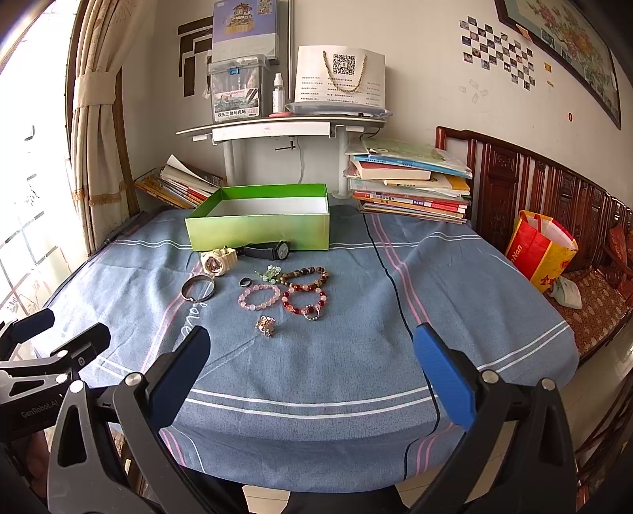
Depth-wise, how much farther is the open green box at 261,229 than the blue cloth at 356,356? Answer in a sentence.
The range offset of the open green box at 261,229 beyond the blue cloth at 356,356 is 0.168 meters.

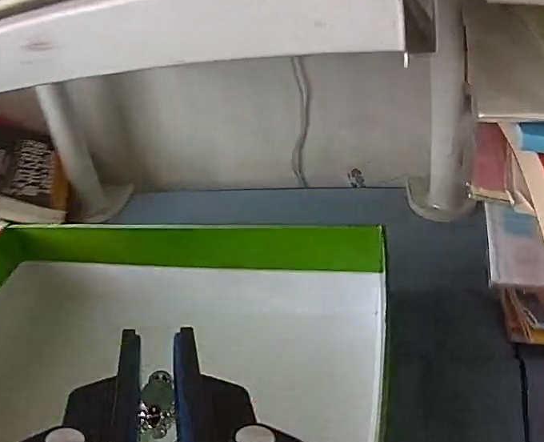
Depth-wise, how much farther is the surface at 458,24 than the surface at 342,48? Answer in a sentence.
The range offset of the surface at 458,24 beyond the surface at 342,48 is 0.177 meters.

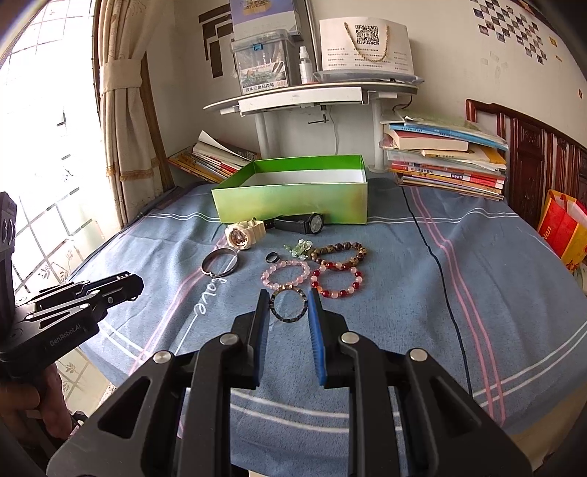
Depth-wise, how much farther is the open green box at 294,191 than the surface at 330,295? Answer in a sentence.
The range offset of the open green box at 294,191 beyond the surface at 330,295 is 0.111 meters.

